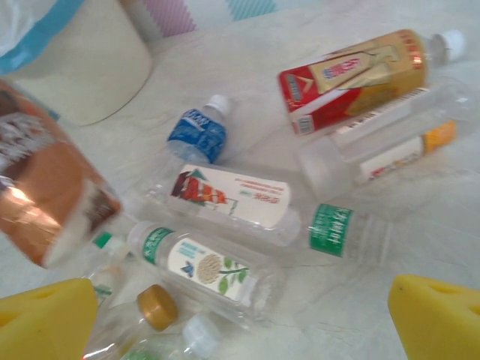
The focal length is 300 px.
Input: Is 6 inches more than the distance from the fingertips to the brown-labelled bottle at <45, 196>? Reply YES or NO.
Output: YES
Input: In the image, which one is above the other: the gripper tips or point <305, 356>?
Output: the gripper tips
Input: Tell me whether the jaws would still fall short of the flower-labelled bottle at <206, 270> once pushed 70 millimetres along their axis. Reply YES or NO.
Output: YES
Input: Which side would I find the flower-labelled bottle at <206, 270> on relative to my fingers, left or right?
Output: left
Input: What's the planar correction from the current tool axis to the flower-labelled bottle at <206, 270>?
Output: left by 1.0 inches, then down by 3.9 inches
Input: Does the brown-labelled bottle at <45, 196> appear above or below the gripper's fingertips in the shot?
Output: above
